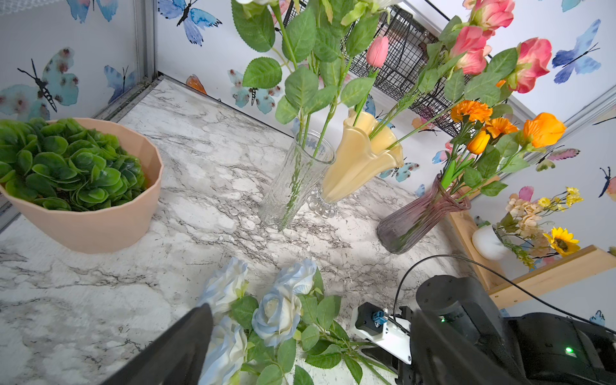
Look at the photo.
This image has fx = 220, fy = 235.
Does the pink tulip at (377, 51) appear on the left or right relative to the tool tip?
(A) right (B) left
A
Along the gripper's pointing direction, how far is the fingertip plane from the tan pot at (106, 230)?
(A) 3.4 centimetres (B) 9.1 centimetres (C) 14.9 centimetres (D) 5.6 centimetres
C
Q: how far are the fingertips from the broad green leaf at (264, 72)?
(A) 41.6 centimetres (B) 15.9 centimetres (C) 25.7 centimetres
C
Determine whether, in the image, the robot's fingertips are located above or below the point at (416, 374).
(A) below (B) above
B
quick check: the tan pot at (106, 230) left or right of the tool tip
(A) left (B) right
A
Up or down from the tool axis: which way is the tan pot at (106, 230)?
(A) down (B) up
A
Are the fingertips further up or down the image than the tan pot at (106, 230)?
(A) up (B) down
B
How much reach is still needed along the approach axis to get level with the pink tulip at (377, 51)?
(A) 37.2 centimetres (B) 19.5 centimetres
A
